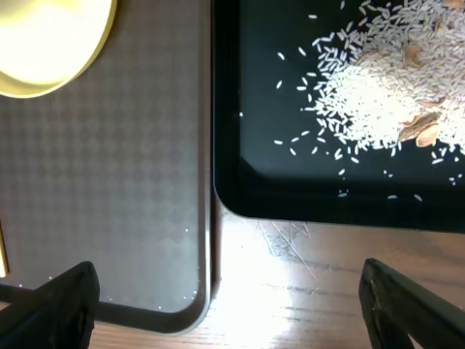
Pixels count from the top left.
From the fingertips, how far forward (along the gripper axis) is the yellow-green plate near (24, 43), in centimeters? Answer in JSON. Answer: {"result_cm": 23.5}
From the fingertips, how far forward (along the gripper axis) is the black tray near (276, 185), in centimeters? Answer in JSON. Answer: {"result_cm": 15.1}
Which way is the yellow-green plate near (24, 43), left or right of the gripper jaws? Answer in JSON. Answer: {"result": "left"}
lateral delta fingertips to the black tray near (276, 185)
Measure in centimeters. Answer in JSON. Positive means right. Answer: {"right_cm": 4.2}
